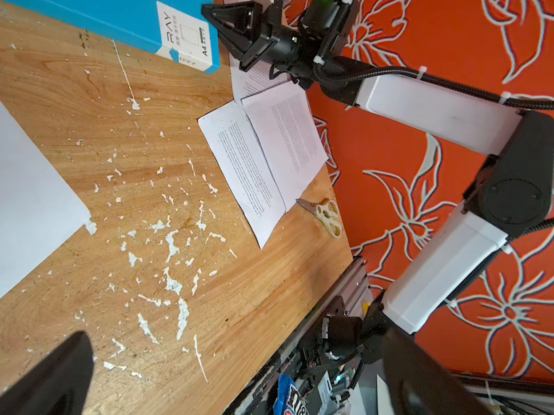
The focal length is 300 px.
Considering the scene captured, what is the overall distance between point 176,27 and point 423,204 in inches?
26.57

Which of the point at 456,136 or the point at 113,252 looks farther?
the point at 456,136

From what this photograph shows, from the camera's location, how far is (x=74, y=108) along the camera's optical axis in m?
0.258

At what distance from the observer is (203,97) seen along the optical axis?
42.1cm

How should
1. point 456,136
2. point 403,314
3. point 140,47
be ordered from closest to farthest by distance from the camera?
point 140,47 < point 456,136 < point 403,314

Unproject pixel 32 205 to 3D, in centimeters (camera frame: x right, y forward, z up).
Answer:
(-19.8, 21.8, 0.1)

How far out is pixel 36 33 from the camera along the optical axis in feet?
0.770

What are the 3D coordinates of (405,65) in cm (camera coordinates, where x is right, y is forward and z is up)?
(30.5, 74.0, 32.3)

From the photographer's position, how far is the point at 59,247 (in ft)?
0.763

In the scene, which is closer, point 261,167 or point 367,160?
point 261,167

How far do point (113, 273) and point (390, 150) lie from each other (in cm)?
70.7

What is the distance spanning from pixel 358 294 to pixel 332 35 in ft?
1.855

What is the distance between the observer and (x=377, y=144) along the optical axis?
0.804 metres

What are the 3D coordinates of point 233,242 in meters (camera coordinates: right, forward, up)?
(-0.064, 0.425, -0.044)

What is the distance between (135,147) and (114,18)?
0.429 ft

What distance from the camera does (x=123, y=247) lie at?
281 millimetres

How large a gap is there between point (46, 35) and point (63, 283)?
0.707ft

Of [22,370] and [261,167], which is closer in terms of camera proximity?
[22,370]

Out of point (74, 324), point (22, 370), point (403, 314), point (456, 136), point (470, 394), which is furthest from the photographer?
point (403, 314)

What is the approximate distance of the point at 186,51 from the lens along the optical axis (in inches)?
13.93

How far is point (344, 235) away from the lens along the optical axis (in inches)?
31.02

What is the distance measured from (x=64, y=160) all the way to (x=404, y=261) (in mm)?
793

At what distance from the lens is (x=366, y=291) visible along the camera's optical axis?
32.82 inches
